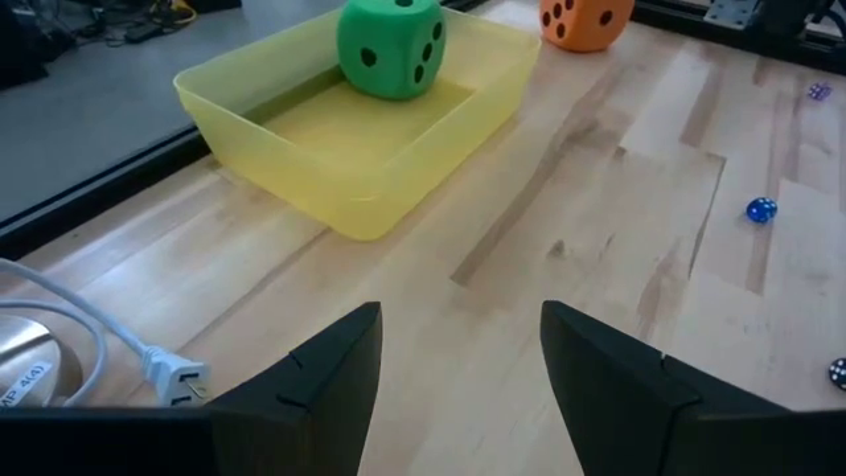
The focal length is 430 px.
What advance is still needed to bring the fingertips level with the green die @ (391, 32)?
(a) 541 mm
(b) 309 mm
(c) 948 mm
(b)
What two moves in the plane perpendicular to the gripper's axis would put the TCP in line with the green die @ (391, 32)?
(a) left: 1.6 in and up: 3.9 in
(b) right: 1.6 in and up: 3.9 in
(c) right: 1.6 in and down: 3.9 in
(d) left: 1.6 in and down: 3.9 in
(a)
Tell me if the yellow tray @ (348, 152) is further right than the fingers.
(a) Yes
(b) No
(b)
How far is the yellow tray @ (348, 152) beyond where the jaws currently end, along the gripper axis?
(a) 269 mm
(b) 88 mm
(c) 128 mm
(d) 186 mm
(a)
